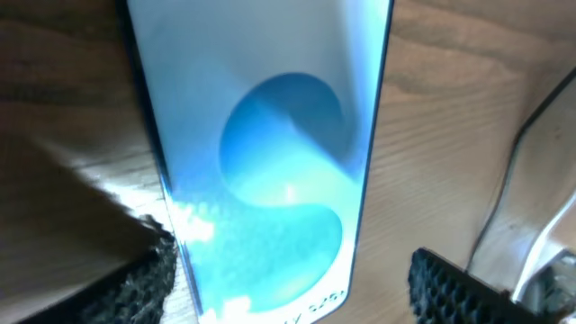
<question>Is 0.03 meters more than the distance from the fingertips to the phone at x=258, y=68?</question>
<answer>no</answer>
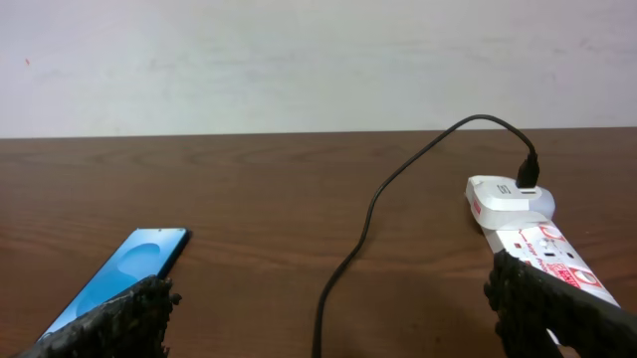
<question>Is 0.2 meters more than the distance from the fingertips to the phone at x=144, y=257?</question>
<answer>no</answer>
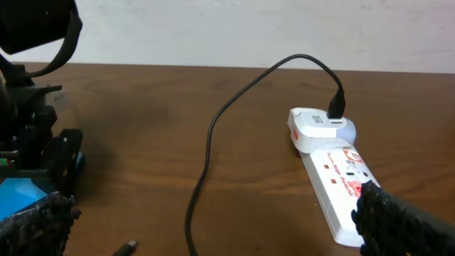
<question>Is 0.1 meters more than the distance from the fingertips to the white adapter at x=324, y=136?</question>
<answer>no</answer>
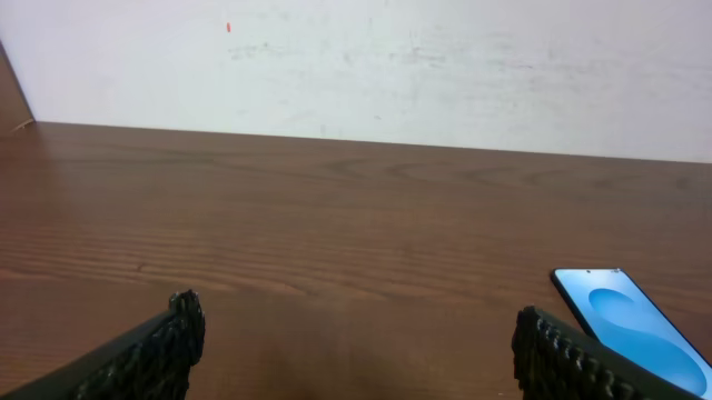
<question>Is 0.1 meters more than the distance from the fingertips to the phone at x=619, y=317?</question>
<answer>no</answer>
